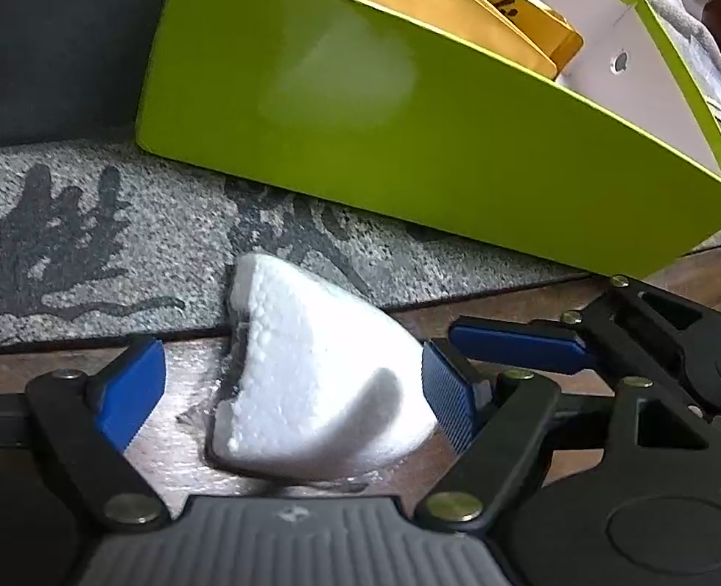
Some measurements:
* **sensor-to-pixel (538, 339) distance:** 19.3 centimeters
* **pixel (45, 253) observed depth:** 16.8 centimeters
* **pixel (130, 113) depth from viewpoint:** 20.3 centimeters
* **distance from pixel (444, 322) to pixel (538, 339):** 5.4 centimeters
* **pixel (4, 20) camera distance:** 18.7 centimeters
* **estimated depth of pixel (261, 249):** 20.8 centimeters
* **pixel (444, 322) camera range:** 23.9 centimeters
* **pixel (130, 113) to pixel (334, 394) straight line:** 14.0 centimeters
